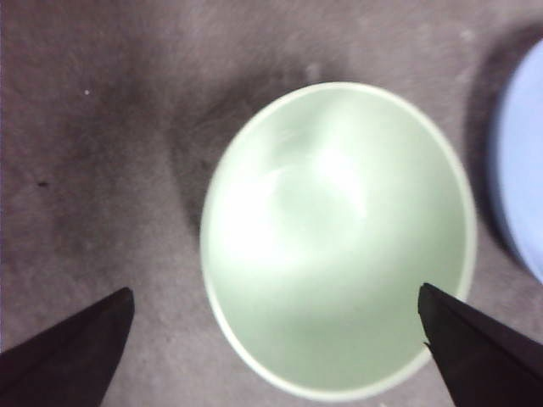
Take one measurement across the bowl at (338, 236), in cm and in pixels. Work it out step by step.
True size ~ 13.8 cm
Edges: (256, 372), (416, 108)
Size in the image = sqrt((416 - 256)**2 + (372 - 108)**2) = 309 px
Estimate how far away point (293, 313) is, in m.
0.21
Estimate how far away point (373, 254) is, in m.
0.22
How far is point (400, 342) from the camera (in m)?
0.20
